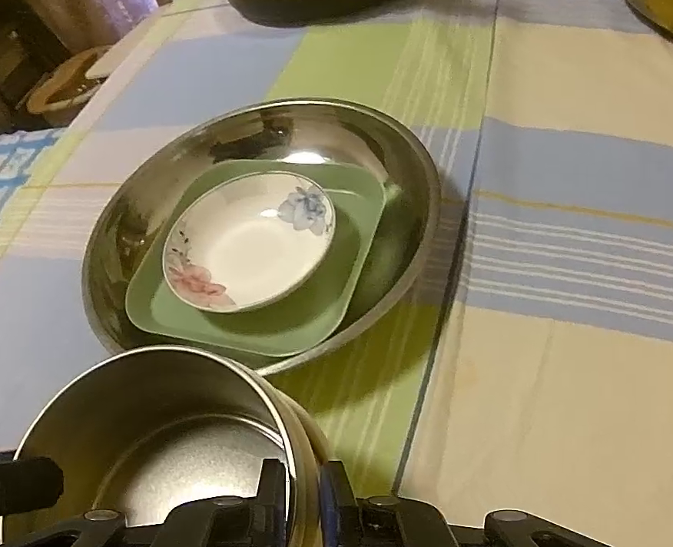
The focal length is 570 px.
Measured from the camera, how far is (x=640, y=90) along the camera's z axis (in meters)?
0.358

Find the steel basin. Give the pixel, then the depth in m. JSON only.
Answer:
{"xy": [403, 237], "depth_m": 0.300}

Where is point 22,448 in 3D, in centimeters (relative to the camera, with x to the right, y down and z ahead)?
(-10.5, 5.7, 16.6)

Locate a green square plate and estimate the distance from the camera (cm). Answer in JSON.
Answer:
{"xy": [280, 322], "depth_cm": 30.2}

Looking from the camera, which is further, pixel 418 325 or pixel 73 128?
pixel 73 128

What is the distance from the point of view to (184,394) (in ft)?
0.683

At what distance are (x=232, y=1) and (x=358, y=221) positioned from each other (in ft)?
1.169

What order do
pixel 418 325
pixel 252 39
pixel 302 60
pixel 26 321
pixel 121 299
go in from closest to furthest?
1. pixel 418 325
2. pixel 121 299
3. pixel 26 321
4. pixel 302 60
5. pixel 252 39

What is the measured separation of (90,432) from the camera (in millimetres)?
206

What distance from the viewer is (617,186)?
31.0cm

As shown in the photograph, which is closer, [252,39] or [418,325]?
[418,325]

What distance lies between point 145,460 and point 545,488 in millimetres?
168

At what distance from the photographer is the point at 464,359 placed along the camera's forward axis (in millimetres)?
268

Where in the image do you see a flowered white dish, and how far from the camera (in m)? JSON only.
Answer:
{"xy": [250, 253], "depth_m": 0.340}

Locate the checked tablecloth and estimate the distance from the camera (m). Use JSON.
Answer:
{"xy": [611, 345], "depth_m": 0.252}

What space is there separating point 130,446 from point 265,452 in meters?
0.067

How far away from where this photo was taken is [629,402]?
0.232 meters

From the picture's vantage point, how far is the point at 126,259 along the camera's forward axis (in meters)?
0.343

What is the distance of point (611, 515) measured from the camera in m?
0.204

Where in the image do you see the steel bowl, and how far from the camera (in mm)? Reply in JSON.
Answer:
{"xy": [180, 422], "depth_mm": 221}

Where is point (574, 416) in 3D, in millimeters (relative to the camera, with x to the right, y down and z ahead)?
(107, 61, 236)

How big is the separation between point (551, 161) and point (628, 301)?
0.109m
